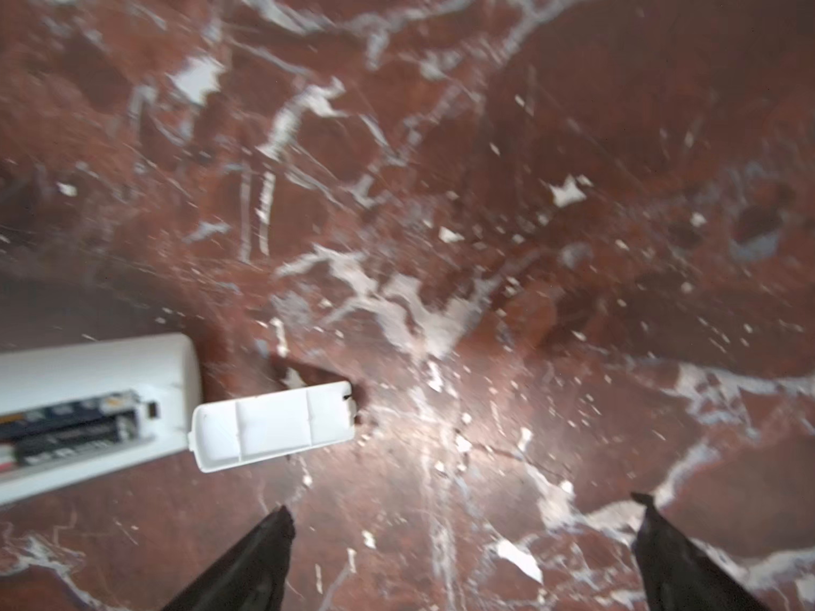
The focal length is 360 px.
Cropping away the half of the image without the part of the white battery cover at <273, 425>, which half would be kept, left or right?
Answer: Left.
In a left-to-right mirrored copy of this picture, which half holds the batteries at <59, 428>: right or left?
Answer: Right.
